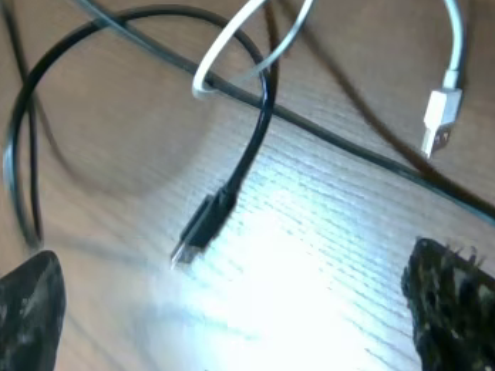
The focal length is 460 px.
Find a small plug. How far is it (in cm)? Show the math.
Location: (444, 104)
Edges: (431, 155), (447, 88)
Size in the image = √((447 − 431)² + (155 − 88)²) = 69 px
Real size ≈ 2.8 cm
Depth = focal length × real size ÷ size in the image = 460 × 2.8 ÷ 69 = 18.7 cm
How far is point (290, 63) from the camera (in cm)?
21.4
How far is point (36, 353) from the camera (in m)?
0.084
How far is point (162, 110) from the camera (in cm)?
24.7
